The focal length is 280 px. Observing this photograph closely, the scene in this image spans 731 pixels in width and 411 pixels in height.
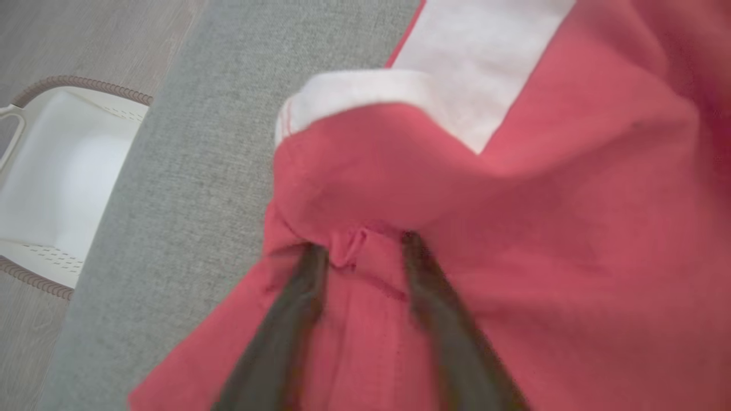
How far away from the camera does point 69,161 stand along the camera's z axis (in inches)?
14.22

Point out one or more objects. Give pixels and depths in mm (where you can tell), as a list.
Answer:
- white basket [56,170]: 355 mm
- garment [514,200]

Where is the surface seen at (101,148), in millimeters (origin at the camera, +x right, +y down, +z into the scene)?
(-366, -97, 371)

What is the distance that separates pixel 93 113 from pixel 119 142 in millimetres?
48

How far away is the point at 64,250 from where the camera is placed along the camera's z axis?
1.057 feet

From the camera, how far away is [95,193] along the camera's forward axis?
0.364 m

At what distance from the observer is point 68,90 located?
33.5 centimetres

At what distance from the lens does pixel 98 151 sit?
0.370m

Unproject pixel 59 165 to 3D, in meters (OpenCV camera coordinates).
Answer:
(-0.416, -0.071, 0.356)

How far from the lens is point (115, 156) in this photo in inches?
14.67

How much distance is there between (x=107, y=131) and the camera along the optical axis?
37.3 centimetres

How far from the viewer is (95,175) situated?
1.206 feet
